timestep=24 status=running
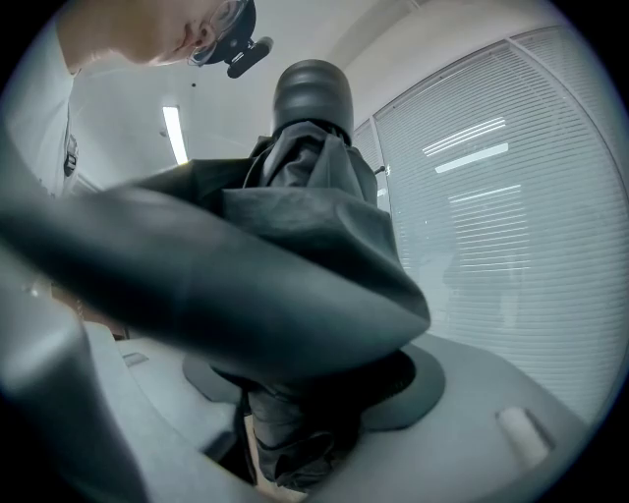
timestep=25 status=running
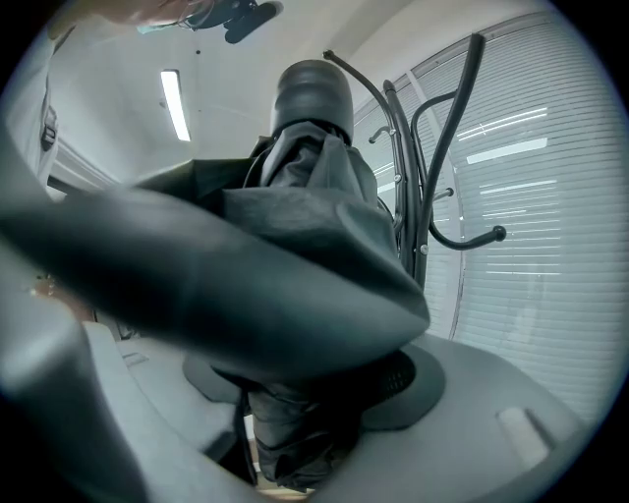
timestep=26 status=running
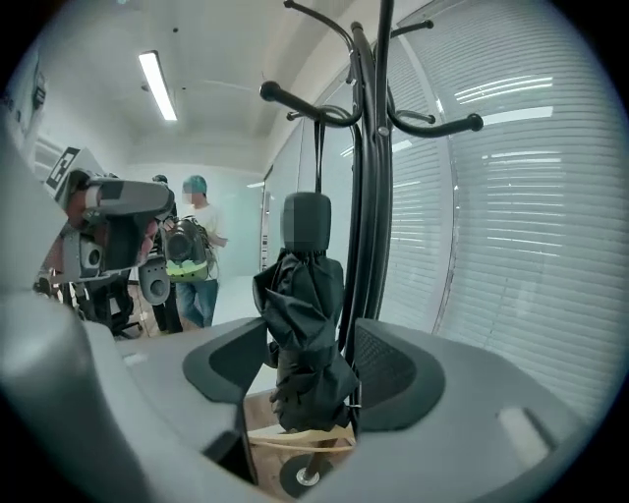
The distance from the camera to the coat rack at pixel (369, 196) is 6 in.
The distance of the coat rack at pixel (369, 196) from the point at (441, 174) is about 16 in.
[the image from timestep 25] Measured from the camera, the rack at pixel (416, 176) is 7 in away.
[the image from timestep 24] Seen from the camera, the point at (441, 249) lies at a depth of 23 in.
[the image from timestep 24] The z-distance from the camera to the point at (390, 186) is 34 in.
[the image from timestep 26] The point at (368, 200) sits 6 in from the camera.
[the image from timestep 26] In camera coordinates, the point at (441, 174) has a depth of 13 in.
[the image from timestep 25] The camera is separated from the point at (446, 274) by 15 in.
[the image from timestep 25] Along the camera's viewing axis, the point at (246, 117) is 63 in out.
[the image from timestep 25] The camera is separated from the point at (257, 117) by 65 in.
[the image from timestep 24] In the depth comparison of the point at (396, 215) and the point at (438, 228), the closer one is the point at (438, 228).
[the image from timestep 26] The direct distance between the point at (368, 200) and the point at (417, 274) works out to 16 in.
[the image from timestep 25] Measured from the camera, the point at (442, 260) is 16 in away.
